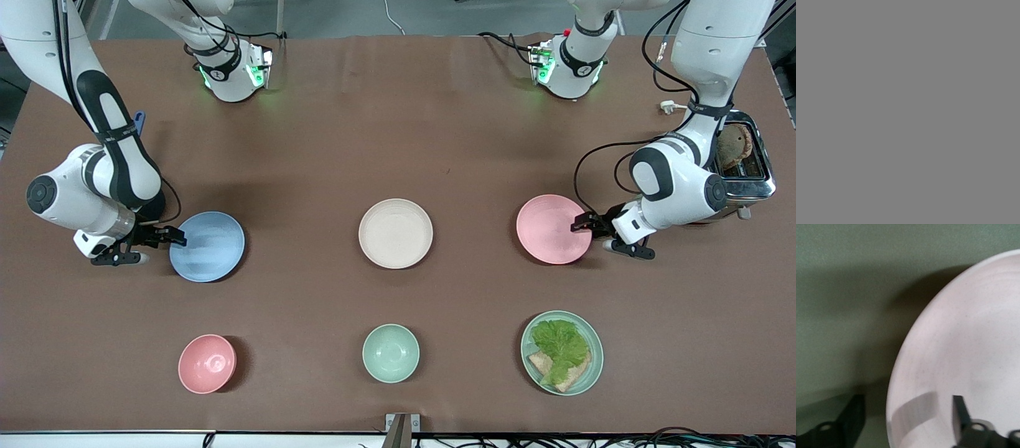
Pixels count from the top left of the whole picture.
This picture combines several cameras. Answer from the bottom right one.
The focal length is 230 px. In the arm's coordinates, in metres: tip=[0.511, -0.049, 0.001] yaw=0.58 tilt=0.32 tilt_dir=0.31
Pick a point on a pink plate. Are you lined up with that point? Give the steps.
Pink plate: at (1007, 355)
Spot straight below the gripper: (908, 414)
Offset right in the image ≈ 0.085 m
Offset up in the image ≈ 0.035 m
Image right, in the arm's axes = (cos(yaw), sin(yaw)) = (cos(0.58), sin(0.58)) = (0.836, 0.548)
Image up, in the arm's axes = (-sin(yaw), cos(yaw)) = (-0.548, 0.836)
Move = offset right · image right + offset up · image up = 0.085 · (0.836, 0.548) + 0.035 · (-0.548, 0.836) = (0.052, 0.076) m
Target = tip + move = (0.511, -0.049) + (0.052, 0.076) = (0.563, 0.027) m
Distance to move = √(0.052² + 0.076²) = 0.092 m
Lined up (within 0.02 m)? 0.092 ≥ 0.02, so no
